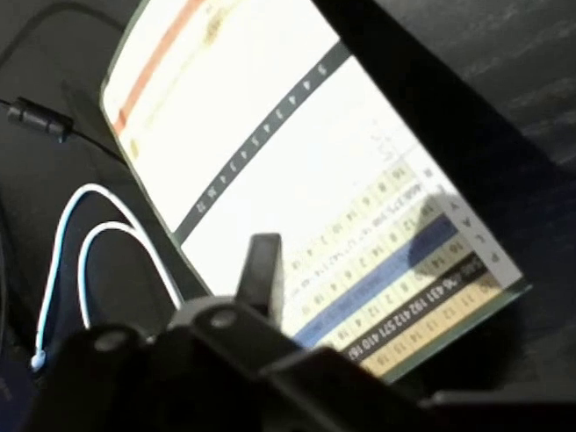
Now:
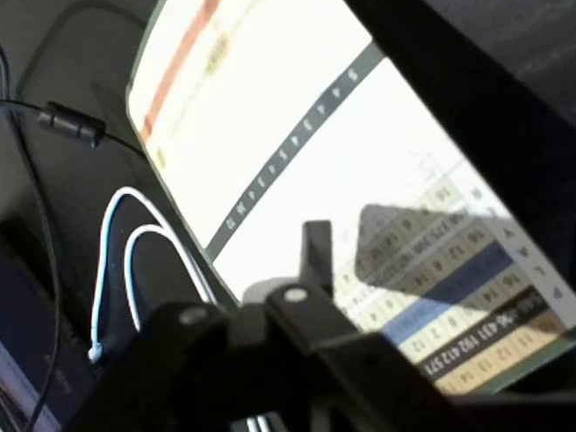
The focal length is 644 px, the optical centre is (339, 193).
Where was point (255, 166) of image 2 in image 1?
[228, 152]
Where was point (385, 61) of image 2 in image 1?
[350, 58]
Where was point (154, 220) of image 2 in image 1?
[117, 215]
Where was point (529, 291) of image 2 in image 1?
[471, 256]
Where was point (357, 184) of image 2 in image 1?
[322, 168]
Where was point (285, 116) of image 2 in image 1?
[257, 106]
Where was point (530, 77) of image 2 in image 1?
[474, 79]
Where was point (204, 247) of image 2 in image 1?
[172, 231]
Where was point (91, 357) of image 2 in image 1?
[34, 365]
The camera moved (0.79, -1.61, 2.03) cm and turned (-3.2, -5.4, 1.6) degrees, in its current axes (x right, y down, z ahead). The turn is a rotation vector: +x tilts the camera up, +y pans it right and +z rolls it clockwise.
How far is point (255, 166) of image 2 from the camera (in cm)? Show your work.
Same point in image 1: (228, 152)
Lens distortion: small
With the camera's turn undone = (228, 152) rotated by (3.2, 5.4, -1.6) degrees = (288, 119)
Shift in y = 119 − 166 = -47 px
Pixels from centre = 119 − 193 = -74 px
Depth = (focal length × move down − pixels from centre × move ahead) / shift = (644 × (-1.61) − (-74) × 2.03) / (-47) = (-1036.84 − (-150.22)) / (-47) = -886.62 / (-47) = 18.9 cm
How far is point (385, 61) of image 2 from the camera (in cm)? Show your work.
Same point in image 1: (350, 58)
Lens distortion: small
With the camera's turn undone = (350, 58) rotated by (3.2, 5.4, -1.6) degrees = (407, 18)
Shift in y = 18 − 61 = -43 px
Pixels from centre = 18 − 193 = -175 px
Depth = (focal length × move down − pixels from centre × move ahead) / shift = (644 × (-1.61) − (-175) × 2.03) / (-43) = (-1036.84 − (-355.25)) / (-43) = -681.59 / (-43) = 15.9 cm
